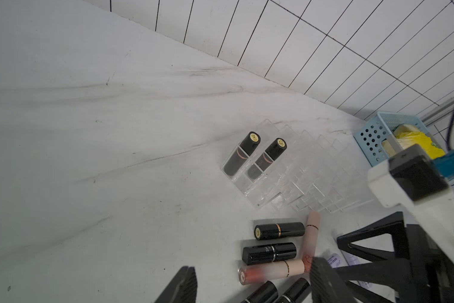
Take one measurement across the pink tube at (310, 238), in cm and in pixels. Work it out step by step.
Actual size ~ 9.3 cm
Edges: (304, 272), (315, 211)
Apparent size = sqrt((315 - 304)**2 + (272 - 211)**2) = 62 px
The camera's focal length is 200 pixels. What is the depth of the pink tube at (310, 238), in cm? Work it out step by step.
Distance from the camera = focal length * actual size / apparent size = 200 * 9.3 / 62 = 30.0 cm
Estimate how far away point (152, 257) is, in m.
0.213
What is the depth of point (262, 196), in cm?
31.5
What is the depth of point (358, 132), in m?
0.538
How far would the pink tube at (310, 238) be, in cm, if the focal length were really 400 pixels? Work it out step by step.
Distance from the camera = focal length * actual size / apparent size = 400 * 9.3 / 62 = 60.0 cm
